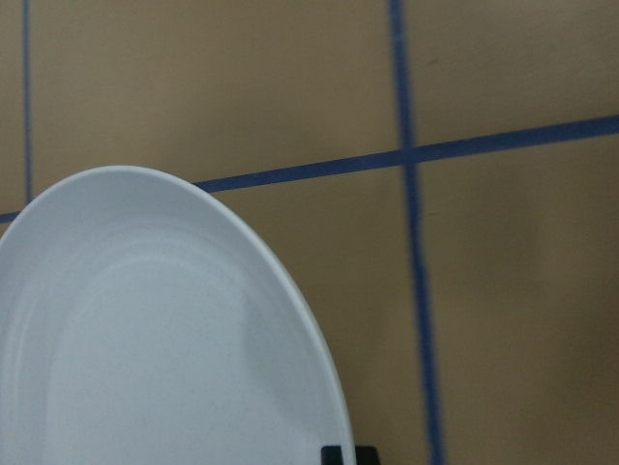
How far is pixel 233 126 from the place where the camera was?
13.62 inches

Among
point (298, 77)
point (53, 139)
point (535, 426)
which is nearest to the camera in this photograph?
point (535, 426)

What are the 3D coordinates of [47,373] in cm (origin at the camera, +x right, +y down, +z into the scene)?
(-13.4, 7.2, 22.7)

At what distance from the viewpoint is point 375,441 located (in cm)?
28.6

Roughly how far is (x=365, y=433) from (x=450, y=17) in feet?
0.878

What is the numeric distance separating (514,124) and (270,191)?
0.166 m

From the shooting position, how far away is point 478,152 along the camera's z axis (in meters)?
0.266

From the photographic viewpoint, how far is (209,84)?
359mm

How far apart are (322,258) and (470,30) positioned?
0.170m

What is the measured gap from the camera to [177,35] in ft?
1.232

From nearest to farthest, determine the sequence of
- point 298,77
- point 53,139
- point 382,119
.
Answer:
point 382,119
point 298,77
point 53,139

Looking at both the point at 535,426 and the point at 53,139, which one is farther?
the point at 53,139

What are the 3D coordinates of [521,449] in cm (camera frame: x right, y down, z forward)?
(12.0, 12.3, 25.3)

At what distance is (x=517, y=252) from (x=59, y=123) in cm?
42.3

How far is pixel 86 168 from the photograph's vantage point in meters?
0.414

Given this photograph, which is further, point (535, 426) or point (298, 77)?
point (298, 77)

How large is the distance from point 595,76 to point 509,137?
0.052 m

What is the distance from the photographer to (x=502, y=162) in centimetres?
26.0

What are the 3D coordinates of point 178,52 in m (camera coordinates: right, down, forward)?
(-0.111, -0.149, 0.375)

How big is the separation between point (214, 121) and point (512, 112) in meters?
0.216

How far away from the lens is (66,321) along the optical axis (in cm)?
22.6

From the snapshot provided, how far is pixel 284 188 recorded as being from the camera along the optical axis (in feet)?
1.060

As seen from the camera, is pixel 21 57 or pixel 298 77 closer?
pixel 298 77
